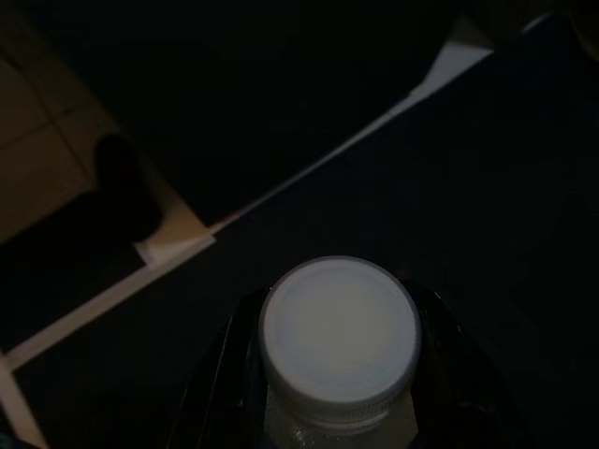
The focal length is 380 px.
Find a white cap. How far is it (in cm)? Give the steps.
Location: (340, 325)
Edges: (261, 344), (419, 344)
Size in pixels = 419 - 261 = 158 px
True size ≈ 3.2 cm
Depth = focal length × true size / size in pixels = 380 × 3.2 / 158 = 7.7 cm
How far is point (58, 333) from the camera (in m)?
0.656
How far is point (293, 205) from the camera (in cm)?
72.4
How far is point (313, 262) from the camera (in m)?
0.088
